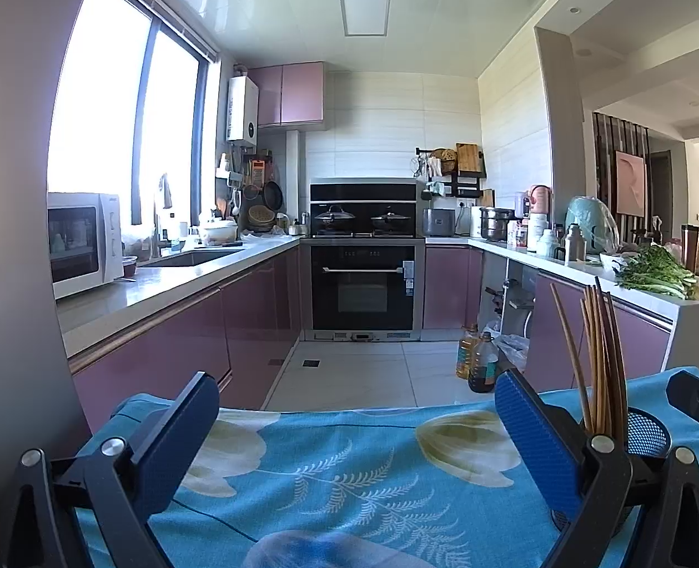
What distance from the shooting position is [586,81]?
83.79 inches

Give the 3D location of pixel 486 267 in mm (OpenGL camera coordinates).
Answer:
(883, 106, -2094)

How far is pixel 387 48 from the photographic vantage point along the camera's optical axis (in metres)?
2.162

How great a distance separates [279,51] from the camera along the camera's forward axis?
7.050ft

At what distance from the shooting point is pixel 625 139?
102.19 inches

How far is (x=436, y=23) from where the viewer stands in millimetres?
1720

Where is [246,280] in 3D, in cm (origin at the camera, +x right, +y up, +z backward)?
(-42.3, 1.5, -136.0)

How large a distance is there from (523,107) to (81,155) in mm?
2486

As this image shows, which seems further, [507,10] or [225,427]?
[507,10]

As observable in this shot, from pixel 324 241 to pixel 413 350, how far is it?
99.9cm

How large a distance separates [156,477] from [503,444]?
0.370 m

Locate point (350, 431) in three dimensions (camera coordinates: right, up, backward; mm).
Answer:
(0, -165, -359)

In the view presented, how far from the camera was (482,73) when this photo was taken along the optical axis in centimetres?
244.1

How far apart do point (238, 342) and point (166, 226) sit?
758mm

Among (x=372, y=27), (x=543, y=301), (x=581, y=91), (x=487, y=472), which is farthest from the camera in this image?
(x=581, y=91)

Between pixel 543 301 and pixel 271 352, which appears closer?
pixel 543 301

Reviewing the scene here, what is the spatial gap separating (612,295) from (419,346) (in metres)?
1.717

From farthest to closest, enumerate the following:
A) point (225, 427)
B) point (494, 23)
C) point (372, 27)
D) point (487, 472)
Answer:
point (372, 27) → point (494, 23) → point (225, 427) → point (487, 472)

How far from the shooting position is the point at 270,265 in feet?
5.758

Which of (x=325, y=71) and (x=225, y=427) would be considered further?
(x=325, y=71)

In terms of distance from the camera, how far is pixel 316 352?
234.4 centimetres

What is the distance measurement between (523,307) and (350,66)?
236.0 cm

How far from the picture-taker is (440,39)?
1.940 meters
